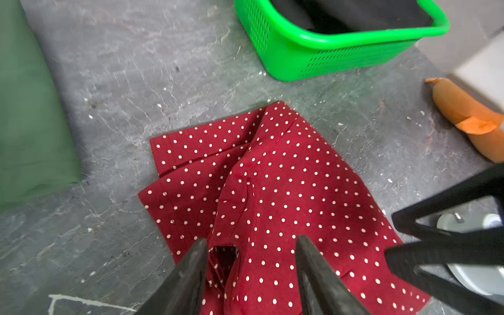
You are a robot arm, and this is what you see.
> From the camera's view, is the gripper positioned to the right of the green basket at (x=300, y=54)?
No
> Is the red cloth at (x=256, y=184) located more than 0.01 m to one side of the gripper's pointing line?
Yes
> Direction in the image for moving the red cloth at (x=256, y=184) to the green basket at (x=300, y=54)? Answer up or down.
Up
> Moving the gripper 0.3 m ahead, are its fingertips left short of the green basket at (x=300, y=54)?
No
